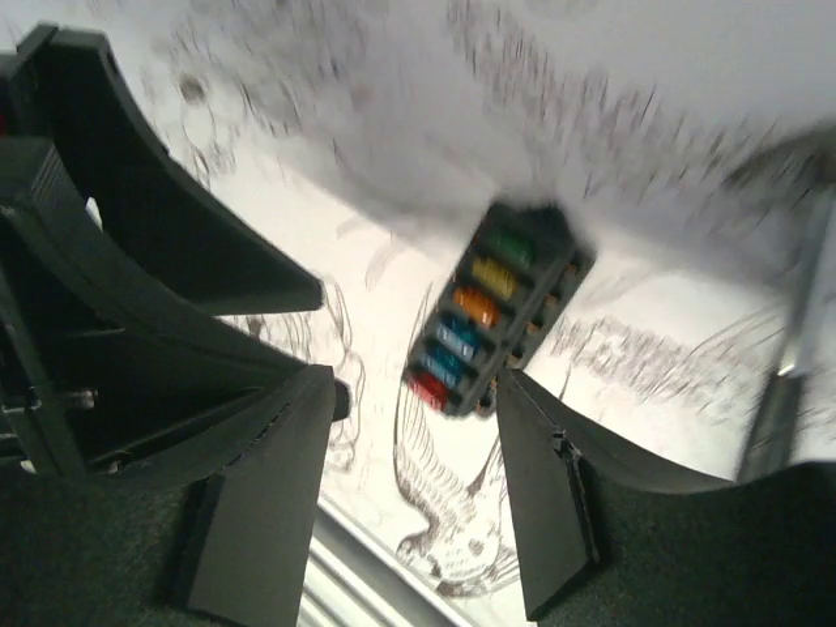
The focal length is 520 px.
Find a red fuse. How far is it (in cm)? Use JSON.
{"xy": [425, 384], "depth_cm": 23.3}
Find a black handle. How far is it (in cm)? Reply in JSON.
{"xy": [767, 451], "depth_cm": 19.1}
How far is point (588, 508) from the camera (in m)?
0.072
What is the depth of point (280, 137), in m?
0.293
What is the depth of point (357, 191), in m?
0.274
